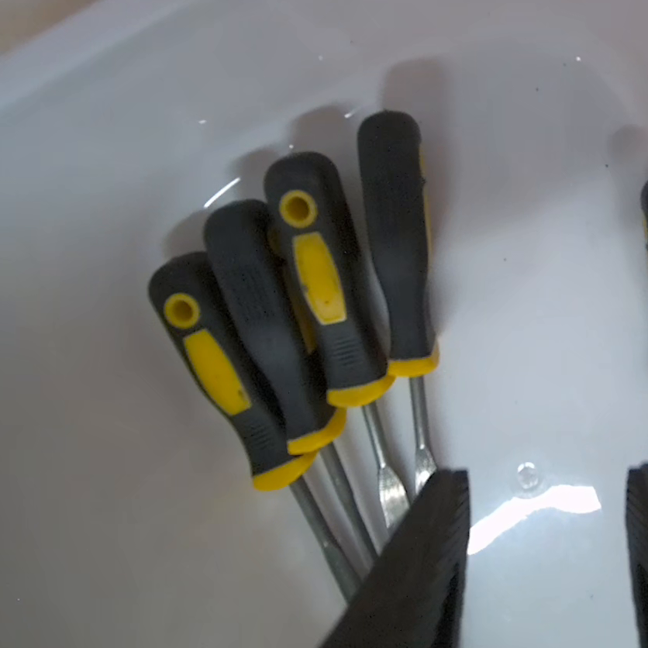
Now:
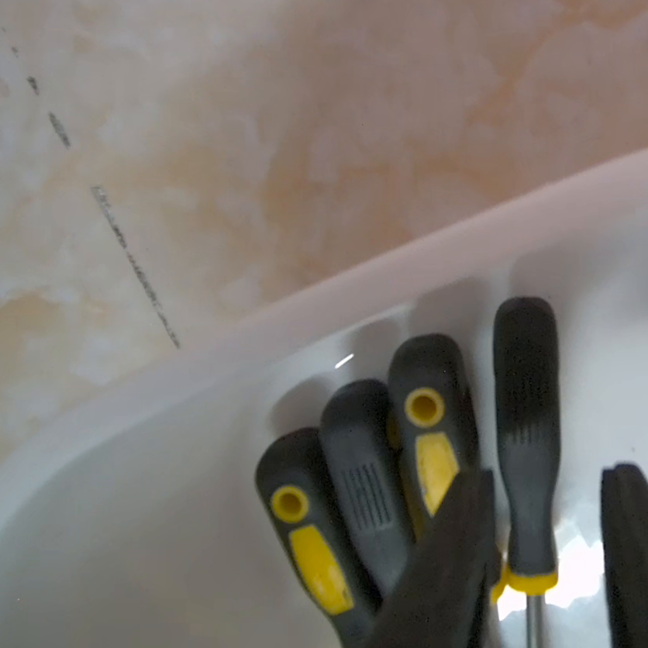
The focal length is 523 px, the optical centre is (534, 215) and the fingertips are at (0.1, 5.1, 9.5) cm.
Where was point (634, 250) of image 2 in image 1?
[494, 72]
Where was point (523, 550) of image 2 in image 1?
[399, 336]
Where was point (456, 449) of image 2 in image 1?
[332, 251]
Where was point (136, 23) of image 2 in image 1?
out of view
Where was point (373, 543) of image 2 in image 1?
[260, 338]
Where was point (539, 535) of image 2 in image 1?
[413, 318]
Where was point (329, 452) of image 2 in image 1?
[214, 257]
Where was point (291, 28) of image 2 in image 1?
out of view
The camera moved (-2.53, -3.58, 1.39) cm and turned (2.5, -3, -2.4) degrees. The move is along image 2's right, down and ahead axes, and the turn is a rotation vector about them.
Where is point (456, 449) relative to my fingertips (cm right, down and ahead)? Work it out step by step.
Match in image 1: (332, 251)
Lens distortion: small
Corrected for the turn = (332, 251) rotated by (-2.5, 3, 2.4) degrees = (360, 265)
Parallax in y = 265 - 449 = -184 px
Pixels from centre = 265 - 215 = 50 px
Depth = (focal length · move down - pixels from centre · move ahead) / parallax = (523 · (-3.58) - 50 · 1.39) / (-184) = (-1872.34 - 69.5) / (-184) = -1941.84 / (-184) = 10.6 cm
Right of the camera ≈ -1.6 cm
Down from the camera ≈ 4.4 cm
Offset = (right, down, depth) - fingertips = (-1.6, 4.4, 10.6) - (0.1, 5.1, 9.5) = (-1.7, -0.7, 1.1) cm
Would closing now pinch that exact spot? maybe
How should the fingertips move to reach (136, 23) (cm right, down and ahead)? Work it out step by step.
Match in image 1: out of view, so can't triangulate
Depth by eye ≈ 12.4 cm
Right of the camera ≈ -9.5 cm
Down from the camera ≈ -4.3 cm
Offset = (right, down, depth) - fingertips = (-9.5, -4.3, 12.4) - (0.1, 5.1, 9.5) = (-9.6, -9.4, 2.9) cm
Would closing now pinch that exact spot? no
